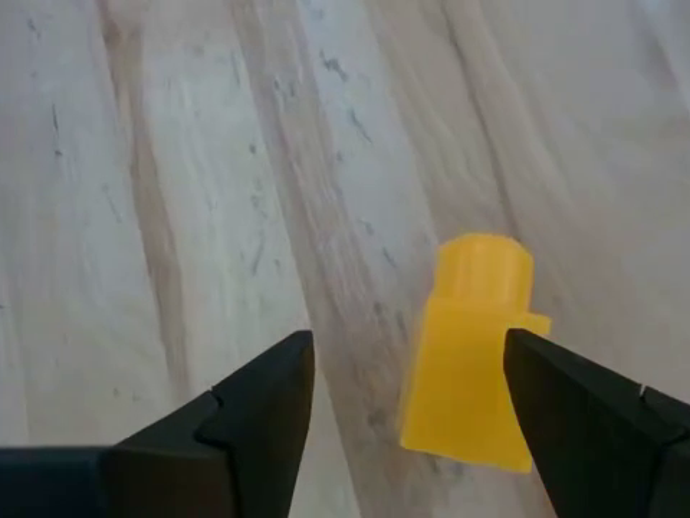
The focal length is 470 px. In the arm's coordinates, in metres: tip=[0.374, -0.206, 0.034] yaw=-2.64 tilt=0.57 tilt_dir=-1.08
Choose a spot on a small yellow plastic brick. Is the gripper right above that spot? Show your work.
Small yellow plastic brick: pixel (460, 425)
Going straight down, the gripper lands at: (395, 351)
Gap right in the image ≈ 0.014 m
Gap up in the image ≈ -0.019 m
Image right, in the arm's axes = (cos(yaw), sin(yaw)) = (cos(-2.64), sin(-2.64)) = (-0.877, -0.481)
Image up, in the arm's axes = (-sin(yaw), cos(yaw)) = (0.481, -0.877)
Move = gap right × image right + gap up × image up = 0.014 × (-0.877, -0.481) + (-0.019) × (0.481, -0.877) = (-0.021, 0.010) m
Goal = tip + move = (0.374, -0.206) + (-0.021, 0.010) = (0.353, -0.196) m
Length of the move = √((-0.021)² + 0.010²) = 0.023 m
Lined up (within 0.02 m)? 0.023 ≥ 0.02, so no
